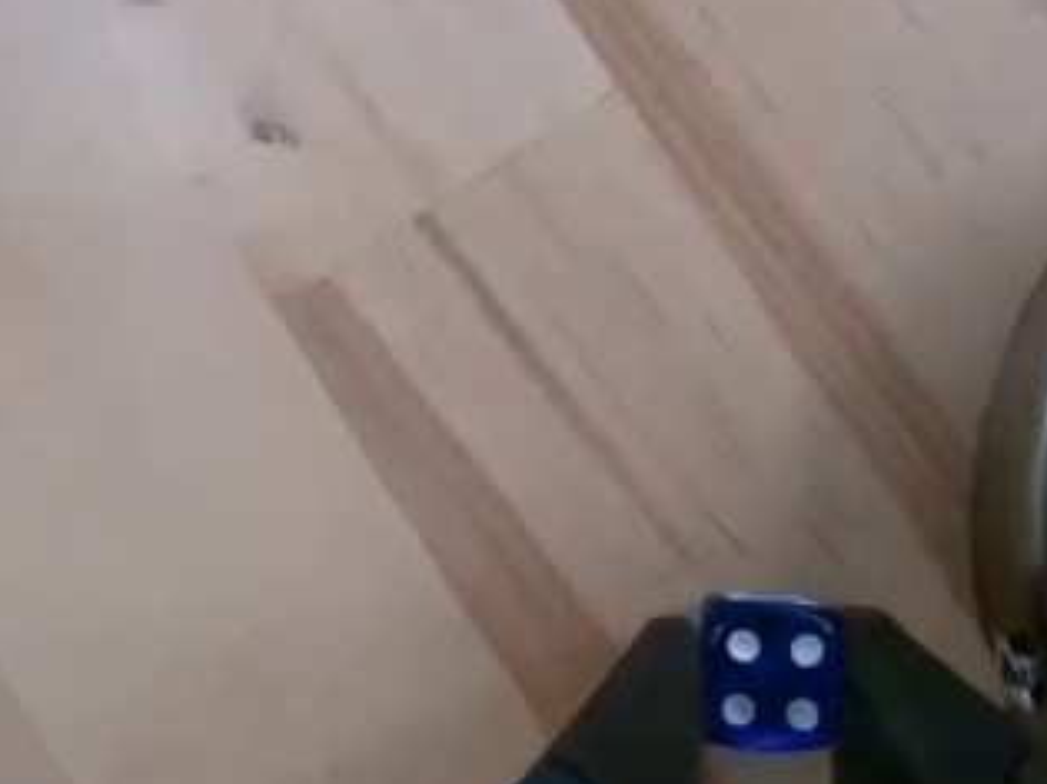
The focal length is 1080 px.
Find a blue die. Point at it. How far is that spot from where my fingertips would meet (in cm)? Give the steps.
Where the fingertips would meet: at (760, 656), depth ≈ 10.9 cm
Blue die: at (769, 636), depth ≈ 10.0 cm
Forward = object depth - fingertip depth = 10.0 - 10.9 = -0.9 cm
Right of the fingertips ≈ 0.0 cm
Down from the fingertips ≈ -0.3 cm
Straight-line distance = √(forward² + right² + down²) = √((-0.9)² + 0.0² + (-0.3)²) = 0.9 cm
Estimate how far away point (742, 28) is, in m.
0.114
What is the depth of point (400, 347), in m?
0.113
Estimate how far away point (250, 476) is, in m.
0.112
